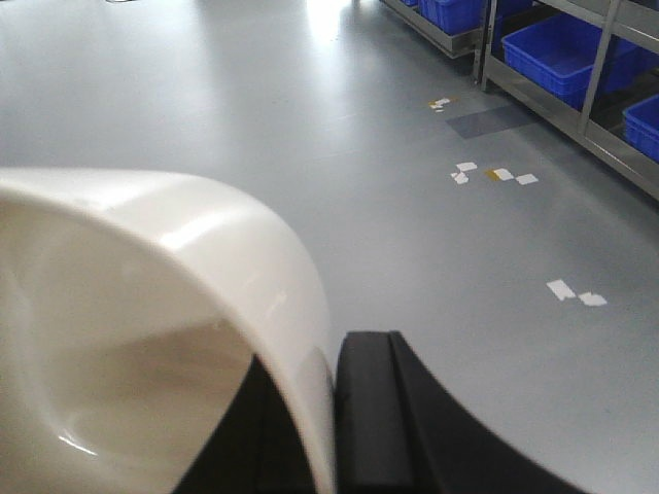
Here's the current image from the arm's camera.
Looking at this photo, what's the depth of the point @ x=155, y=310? Its depth is about 0.5 ft.
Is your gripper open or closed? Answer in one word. Closed
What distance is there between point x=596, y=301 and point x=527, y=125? Around 2.9 ft.
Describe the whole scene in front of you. You are looking down at a smooth, grey floor with a few small white and yellowish markings on it. A large, pale, rounded object with a hollow inside fills the lower left, right next to the dark gripper at the bottom. Metal shelving holding blue plastic bins stands along the upper right.
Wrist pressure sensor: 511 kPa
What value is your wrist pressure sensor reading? 511 kPa
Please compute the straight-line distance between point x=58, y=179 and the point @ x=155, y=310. approx 0.2 ft
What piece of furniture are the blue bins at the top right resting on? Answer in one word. Shelf
